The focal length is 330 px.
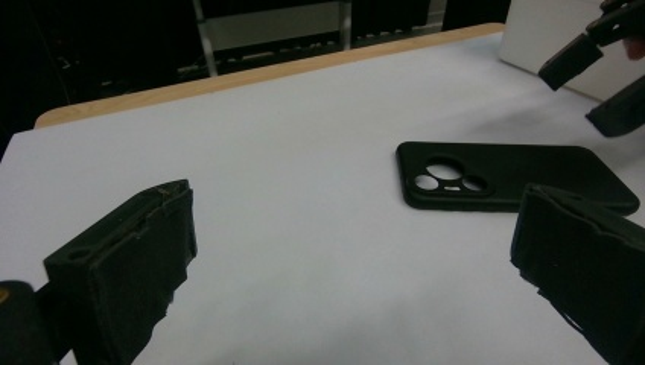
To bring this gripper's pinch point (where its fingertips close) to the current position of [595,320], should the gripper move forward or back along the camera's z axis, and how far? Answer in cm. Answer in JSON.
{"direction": "back", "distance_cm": 4.5}

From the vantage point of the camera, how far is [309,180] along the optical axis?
26.7cm

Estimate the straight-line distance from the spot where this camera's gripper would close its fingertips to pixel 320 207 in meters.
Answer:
0.130

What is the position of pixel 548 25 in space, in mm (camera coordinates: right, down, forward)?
(262, -183, 380)

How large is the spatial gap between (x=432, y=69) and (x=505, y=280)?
0.322m

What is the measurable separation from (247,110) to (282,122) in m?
0.048

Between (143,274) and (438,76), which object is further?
(438,76)

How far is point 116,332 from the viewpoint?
64 millimetres

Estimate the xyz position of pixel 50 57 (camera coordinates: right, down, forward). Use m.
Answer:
(-0.883, -0.410, 1.066)

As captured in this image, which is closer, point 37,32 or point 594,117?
point 594,117

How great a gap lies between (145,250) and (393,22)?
8.761 feet

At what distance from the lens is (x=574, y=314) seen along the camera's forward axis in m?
0.074

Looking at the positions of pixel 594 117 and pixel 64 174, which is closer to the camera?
pixel 594 117

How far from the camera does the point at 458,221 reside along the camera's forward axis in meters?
0.230

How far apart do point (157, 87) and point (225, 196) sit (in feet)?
5.385

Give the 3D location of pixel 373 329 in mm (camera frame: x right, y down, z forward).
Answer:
(27, 77, 173)

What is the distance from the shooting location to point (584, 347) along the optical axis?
0.164 m

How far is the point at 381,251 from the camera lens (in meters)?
0.211

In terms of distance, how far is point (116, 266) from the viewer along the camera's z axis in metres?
0.063

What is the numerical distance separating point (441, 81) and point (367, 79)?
92 mm

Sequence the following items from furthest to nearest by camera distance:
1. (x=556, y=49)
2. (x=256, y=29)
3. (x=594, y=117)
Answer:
1. (x=256, y=29)
2. (x=556, y=49)
3. (x=594, y=117)

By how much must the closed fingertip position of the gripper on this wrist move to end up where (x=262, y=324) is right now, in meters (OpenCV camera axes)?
(-0.042, 0.068, 0.062)

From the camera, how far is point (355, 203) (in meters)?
0.245

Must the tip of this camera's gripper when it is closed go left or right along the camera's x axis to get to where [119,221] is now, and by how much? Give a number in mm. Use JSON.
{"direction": "left", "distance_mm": 53}

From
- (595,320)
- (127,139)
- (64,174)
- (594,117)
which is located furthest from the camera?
(127,139)

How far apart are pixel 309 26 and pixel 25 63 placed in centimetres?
120.8

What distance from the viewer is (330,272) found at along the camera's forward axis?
0.656 feet
